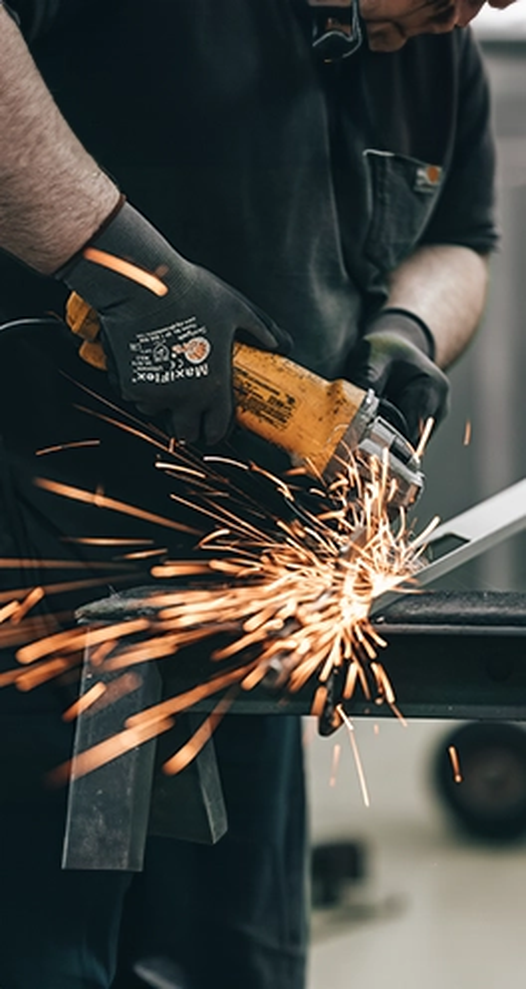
Input: Can you estimate how wide the black and yellow work glove near 166,326 actually is? (Unit: meters)
Output: Around 0.11 m.
Input: How far into the scene is the black and yellow work glove near 166,326, counting from the camera? (Unit: meters)
Output: Around 1.50 m.
